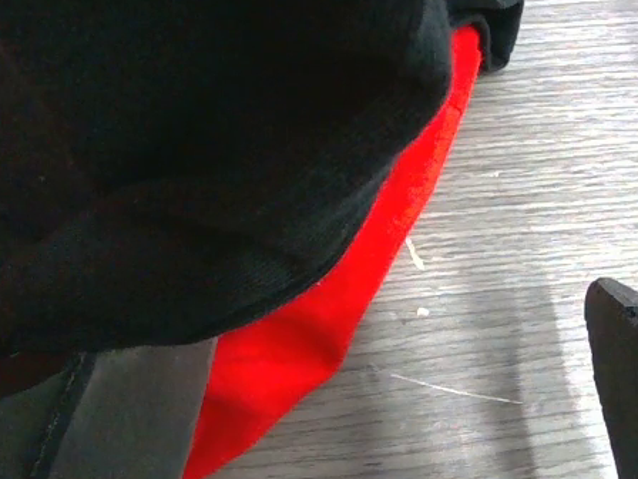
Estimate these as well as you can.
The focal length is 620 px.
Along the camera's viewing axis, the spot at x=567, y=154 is 19 cm out.
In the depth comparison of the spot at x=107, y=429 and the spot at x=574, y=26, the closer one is the spot at x=107, y=429.
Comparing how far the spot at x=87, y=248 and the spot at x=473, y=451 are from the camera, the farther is the spot at x=473, y=451.
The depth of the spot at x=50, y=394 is 9 cm.
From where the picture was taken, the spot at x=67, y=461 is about 9 cm away.
